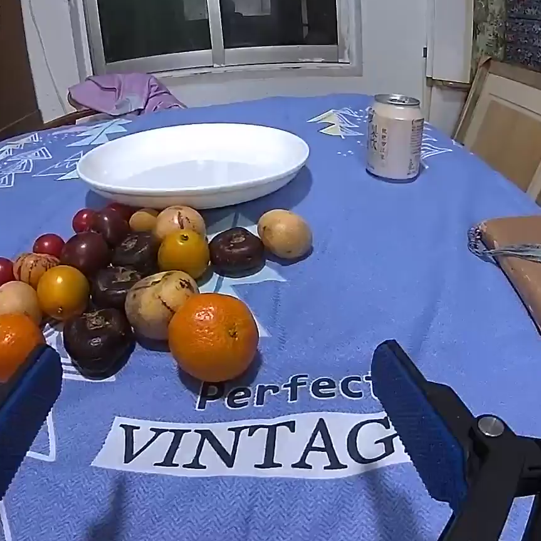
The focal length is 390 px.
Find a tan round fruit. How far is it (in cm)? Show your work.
Location: (155, 297)
Opposite edges: (136, 331), (177, 270)
Size in the image = sqrt((177 - 136)**2 + (331 - 270)**2) = 73 px
Actual size ~ 4.4 cm
Depth = focal length * actual size / size in the image = 390 * 4.4 / 73 = 23.5 cm
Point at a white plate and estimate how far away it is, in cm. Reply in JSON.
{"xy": [193, 164], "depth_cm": 47.5}
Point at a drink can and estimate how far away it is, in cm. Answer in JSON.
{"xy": [395, 116], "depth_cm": 36.5}
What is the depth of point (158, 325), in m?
0.214
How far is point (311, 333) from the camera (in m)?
0.224
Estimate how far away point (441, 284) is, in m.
0.243
